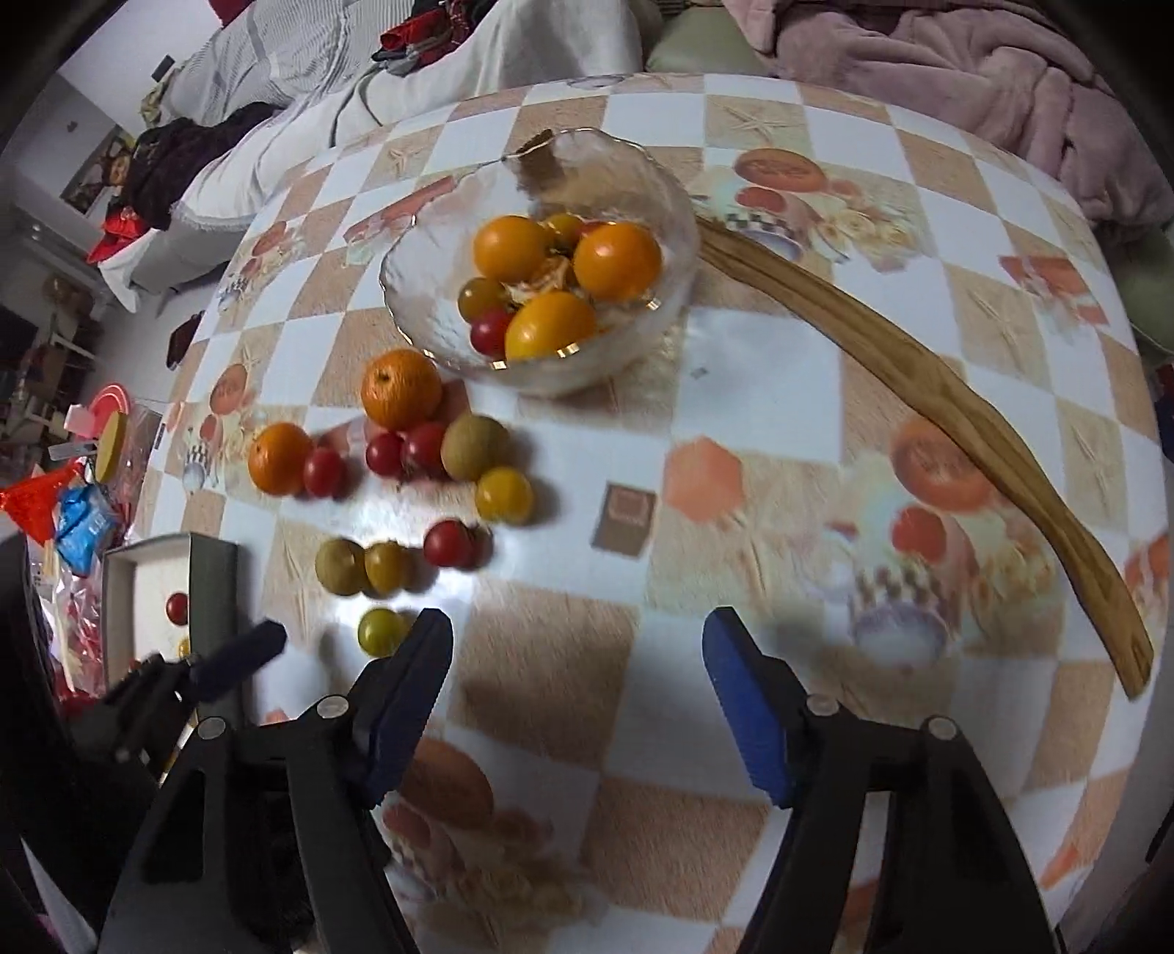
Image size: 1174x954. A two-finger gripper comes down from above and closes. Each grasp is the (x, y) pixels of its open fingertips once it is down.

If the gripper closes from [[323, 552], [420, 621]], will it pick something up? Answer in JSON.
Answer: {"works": true}

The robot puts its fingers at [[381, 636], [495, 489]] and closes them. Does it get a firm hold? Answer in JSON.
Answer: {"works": false, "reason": "slips"}

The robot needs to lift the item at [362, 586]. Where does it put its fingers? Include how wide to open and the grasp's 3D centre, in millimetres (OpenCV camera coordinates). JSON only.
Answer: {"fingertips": [[373, 499], [377, 638]], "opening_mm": 61, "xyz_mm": [-87, 29, 180]}

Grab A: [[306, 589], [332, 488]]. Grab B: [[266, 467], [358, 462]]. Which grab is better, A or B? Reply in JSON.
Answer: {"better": "B", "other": "finger_hits_object"}

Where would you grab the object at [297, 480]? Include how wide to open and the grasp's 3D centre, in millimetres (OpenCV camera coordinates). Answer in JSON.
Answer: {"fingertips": [[298, 519], [318, 412]], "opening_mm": 57, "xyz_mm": [-138, -19, 202]}

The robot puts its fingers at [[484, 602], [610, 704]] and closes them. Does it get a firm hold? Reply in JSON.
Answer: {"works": false, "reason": "misses"}

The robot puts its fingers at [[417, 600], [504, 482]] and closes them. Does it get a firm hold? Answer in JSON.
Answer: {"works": false, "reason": "blocked"}

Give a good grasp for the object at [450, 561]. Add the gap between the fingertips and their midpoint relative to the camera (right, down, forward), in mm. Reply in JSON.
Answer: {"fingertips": [[412, 500], [513, 591]], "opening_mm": 60, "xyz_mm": [-46, 17, 174]}

